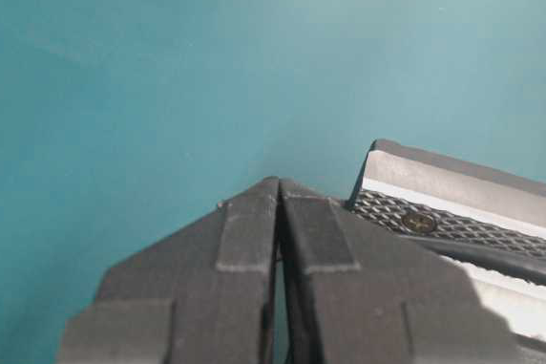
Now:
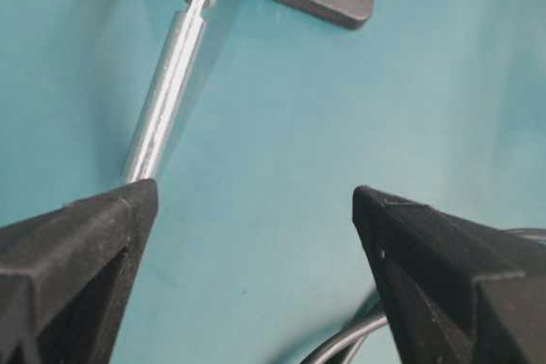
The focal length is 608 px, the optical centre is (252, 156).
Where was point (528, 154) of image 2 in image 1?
out of view
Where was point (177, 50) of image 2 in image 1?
out of view
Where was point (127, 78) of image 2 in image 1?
out of view
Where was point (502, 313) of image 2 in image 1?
on the gripper
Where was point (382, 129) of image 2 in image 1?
out of view
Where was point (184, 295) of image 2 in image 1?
out of view
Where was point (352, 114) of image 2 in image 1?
out of view
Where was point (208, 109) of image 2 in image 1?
out of view
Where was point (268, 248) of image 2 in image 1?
out of view
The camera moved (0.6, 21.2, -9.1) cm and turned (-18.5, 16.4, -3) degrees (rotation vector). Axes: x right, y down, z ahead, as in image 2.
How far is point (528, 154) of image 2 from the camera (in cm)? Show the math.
In image 1: out of view, so can't triangulate
Estimated depth ~ 30.1 cm
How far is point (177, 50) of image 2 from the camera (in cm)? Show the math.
In image 1: out of view, so can't triangulate
Estimated depth ~ 20.2 cm
